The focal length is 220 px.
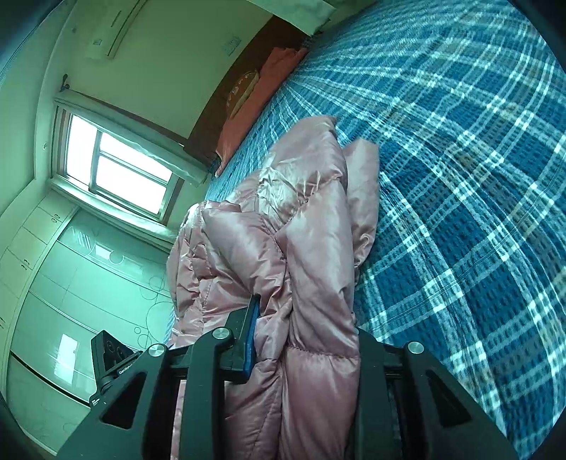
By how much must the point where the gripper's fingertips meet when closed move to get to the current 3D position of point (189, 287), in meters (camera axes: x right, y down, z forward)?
(-0.069, -0.001, 0.010)

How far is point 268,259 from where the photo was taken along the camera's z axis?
0.361 ft

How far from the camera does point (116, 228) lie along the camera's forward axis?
2113 mm

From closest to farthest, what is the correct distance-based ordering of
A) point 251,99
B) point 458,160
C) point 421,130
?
1. point 458,160
2. point 421,130
3. point 251,99

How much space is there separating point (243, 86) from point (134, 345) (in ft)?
7.704

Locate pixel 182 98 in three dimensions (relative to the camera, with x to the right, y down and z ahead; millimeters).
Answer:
(-900, -1196, 1453)

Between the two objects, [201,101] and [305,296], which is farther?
[201,101]

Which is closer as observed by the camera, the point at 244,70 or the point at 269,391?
the point at 269,391

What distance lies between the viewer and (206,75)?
1.352 meters

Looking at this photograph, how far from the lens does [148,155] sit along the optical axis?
1.554 meters

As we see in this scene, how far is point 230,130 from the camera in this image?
1.306m

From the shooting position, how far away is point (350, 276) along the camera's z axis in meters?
0.093

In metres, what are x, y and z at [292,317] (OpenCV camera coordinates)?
(0.003, 0.037, 0.094)

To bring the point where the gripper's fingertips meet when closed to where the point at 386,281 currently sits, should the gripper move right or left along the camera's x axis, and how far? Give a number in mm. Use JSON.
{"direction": "right", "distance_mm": 58}

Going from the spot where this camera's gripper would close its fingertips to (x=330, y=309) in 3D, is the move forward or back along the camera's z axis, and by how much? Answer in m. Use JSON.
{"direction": "back", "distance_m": 0.046}

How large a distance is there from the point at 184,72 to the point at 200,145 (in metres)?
0.714

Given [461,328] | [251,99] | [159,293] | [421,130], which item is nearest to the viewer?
[461,328]

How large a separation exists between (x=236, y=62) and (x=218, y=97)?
13.02 inches

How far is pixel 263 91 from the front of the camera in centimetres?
109.1

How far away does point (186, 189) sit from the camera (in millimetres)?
2027

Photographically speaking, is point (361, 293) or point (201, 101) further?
point (201, 101)

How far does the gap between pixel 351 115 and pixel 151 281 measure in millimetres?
2545

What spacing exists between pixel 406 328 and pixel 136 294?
98.21 inches

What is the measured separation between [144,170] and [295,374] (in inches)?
100.58

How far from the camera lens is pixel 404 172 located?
0.136 meters

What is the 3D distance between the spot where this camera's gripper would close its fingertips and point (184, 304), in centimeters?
7.8

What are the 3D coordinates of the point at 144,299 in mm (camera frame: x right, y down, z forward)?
(-1512, 677, 1892)
